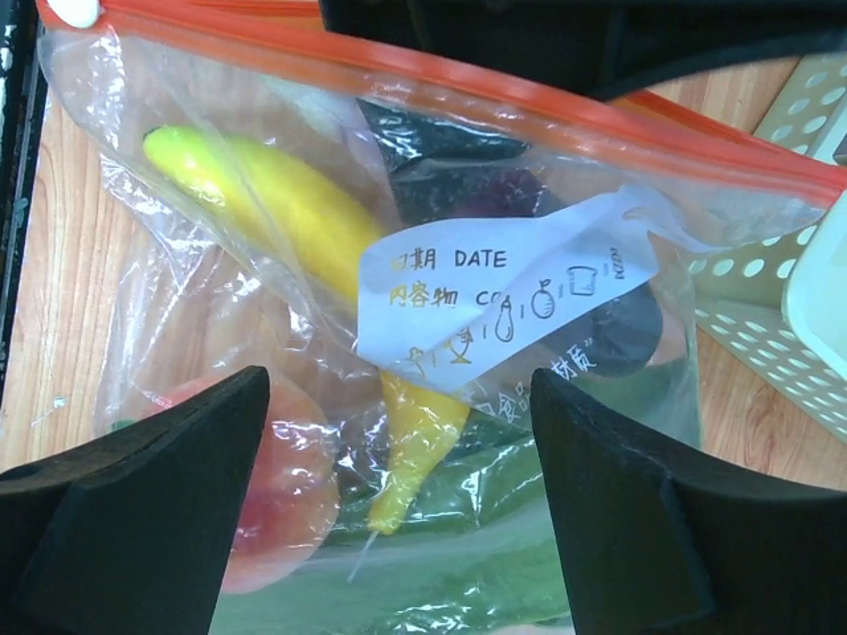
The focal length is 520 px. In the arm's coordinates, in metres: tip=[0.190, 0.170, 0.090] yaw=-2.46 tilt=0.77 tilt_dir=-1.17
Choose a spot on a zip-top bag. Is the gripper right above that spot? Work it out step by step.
Zip-top bag: pixel (397, 331)
Going straight down, the gripper lands at: (397, 381)
Gap right in the image ~ -0.002 m
Gap up in the image ~ 0.016 m
Image right, in the arm's axes = (cos(yaw), sin(yaw)) = (cos(-2.46), sin(-2.46)) = (-0.777, -0.630)
Image up, in the arm's axes = (-sin(yaw), cos(yaw)) = (0.630, -0.777)
Move = gap right * image right + gap up * image up = -0.002 * (-0.777, -0.630) + 0.016 * (0.630, -0.777) = (0.012, -0.011) m
Goal = tip + move = (0.190, 0.170) + (0.012, -0.011) = (0.202, 0.159) m
Length of the move = sqrt(0.012**2 + (-0.011)**2) = 0.016 m
Lined up (within 0.02 m)? 0.016 < 0.02, so yes
